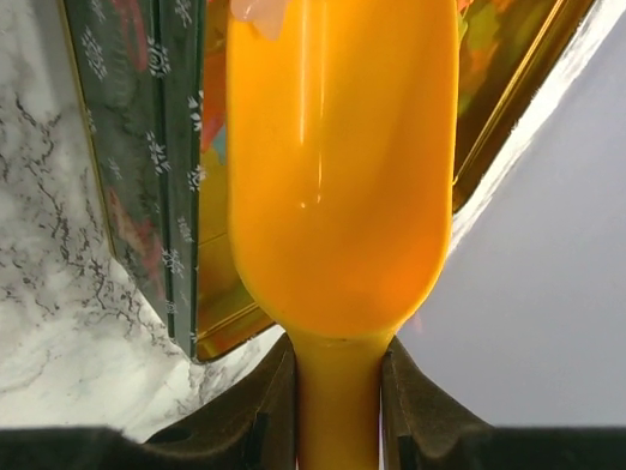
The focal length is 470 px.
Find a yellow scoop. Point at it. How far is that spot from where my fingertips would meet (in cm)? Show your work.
Where the fingertips would meet: pixel (342, 336), depth: about 14.9 cm
Yellow scoop: pixel (342, 106), depth: about 12.9 cm
Ahead = object depth - fingertip depth = 12.9 - 14.9 = -2.0 cm
Right of the fingertips: about 0.1 cm
Down from the fingertips: about -6.6 cm
Straight-line distance = sqrt(ahead^2 + right^2 + down^2) = sqrt((-2.0)^2 + 0.1^2 + (-6.6)^2) = 6.9 cm
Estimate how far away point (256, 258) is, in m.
0.120
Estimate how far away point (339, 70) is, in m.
0.127
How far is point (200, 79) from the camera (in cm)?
8.0
